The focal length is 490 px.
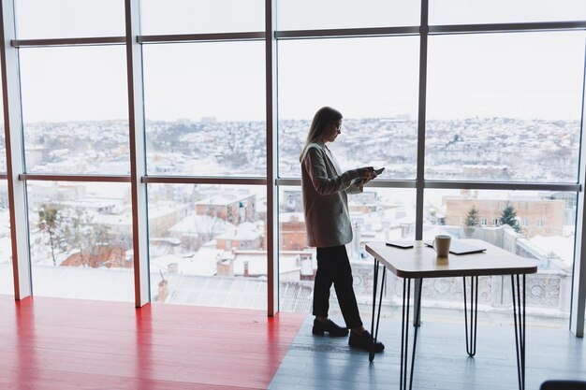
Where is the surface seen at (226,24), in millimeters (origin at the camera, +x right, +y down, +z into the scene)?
(-482, -1227, 3553)

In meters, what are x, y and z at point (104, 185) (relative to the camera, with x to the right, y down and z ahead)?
(-1.48, -0.07, 3.87)

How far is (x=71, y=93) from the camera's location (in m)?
3.87

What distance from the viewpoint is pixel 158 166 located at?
3801 mm

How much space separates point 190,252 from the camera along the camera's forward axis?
377cm

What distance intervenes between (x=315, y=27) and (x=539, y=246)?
83.5 inches

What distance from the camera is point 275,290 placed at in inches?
143

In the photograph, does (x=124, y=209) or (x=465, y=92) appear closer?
(x=465, y=92)

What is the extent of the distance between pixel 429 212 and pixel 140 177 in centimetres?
214

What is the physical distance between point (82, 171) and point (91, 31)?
1.08 m

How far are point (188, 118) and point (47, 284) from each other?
186 cm

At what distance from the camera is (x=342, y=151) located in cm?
349

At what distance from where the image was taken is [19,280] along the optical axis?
3984 millimetres

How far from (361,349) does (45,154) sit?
9.48 ft

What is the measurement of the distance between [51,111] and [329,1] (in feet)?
7.67

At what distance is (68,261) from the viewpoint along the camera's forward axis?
4012 millimetres

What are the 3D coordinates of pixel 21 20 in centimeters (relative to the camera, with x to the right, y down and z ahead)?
(-214, -138, 389)

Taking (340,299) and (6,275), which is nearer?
(340,299)

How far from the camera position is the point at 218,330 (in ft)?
10.9

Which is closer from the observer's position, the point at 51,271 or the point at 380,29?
the point at 380,29

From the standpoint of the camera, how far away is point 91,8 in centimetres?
373
